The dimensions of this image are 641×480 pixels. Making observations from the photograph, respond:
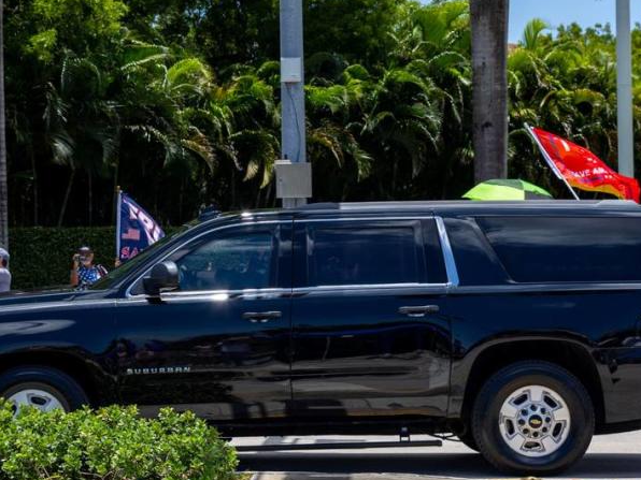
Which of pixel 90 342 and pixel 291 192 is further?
pixel 291 192

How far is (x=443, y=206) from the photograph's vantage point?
986 cm

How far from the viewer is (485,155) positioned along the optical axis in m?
18.5

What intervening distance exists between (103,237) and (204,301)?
55.4 ft

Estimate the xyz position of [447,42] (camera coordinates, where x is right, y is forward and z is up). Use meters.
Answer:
(2.98, 30.86, 4.63)

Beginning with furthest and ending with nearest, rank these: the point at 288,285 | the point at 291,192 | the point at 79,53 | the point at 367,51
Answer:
the point at 367,51
the point at 79,53
the point at 291,192
the point at 288,285

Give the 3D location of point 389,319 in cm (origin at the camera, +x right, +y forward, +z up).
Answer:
(50, 944, -57)

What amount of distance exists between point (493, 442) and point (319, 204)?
7.20 ft

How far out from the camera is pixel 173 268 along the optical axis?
30.2 feet

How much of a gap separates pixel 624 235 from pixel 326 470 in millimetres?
2849

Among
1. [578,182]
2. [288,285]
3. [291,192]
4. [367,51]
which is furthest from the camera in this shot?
[367,51]

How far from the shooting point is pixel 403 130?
91.6 feet

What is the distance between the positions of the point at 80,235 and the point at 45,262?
86 cm

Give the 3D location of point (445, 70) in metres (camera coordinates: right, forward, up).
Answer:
(2.76, 29.13, 3.75)

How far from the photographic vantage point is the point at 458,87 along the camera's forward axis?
96.1 ft

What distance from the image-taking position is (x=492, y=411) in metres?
9.56

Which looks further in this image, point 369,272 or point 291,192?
point 291,192

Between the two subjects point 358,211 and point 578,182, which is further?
point 578,182

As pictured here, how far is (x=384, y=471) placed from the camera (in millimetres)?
10086

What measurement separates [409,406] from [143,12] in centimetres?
2296

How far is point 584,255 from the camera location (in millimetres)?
9762

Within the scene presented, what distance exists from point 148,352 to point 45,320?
2.54 ft

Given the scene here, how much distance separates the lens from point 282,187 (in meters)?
14.2
